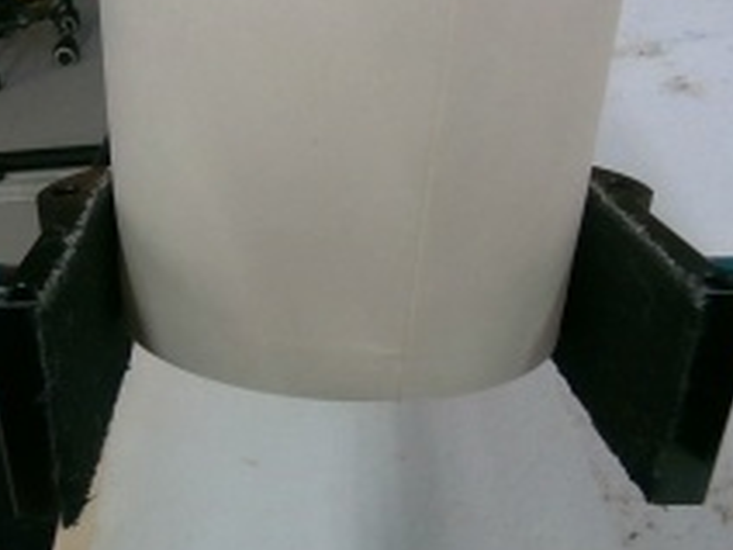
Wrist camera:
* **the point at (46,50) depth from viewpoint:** 207.9 cm
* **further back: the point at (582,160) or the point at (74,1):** the point at (74,1)
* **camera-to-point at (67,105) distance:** 182.0 cm
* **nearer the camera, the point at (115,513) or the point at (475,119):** the point at (475,119)
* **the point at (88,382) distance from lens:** 8.6 cm
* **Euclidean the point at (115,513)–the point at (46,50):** 218.0 cm
